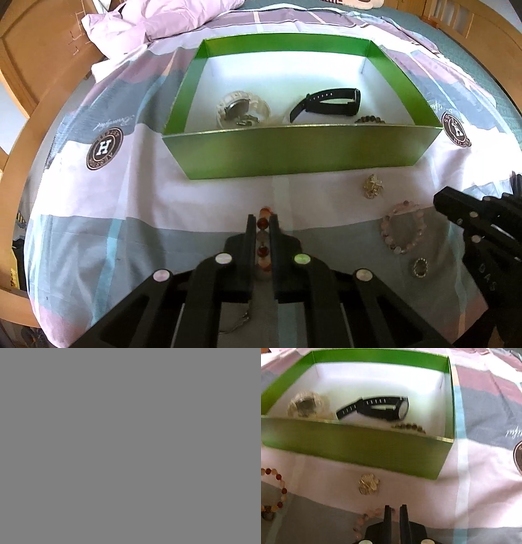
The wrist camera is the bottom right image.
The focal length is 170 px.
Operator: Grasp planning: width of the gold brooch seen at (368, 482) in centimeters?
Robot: Approx. 2.2 cm
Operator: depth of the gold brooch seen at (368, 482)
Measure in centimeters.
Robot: Approx. 19.0 cm
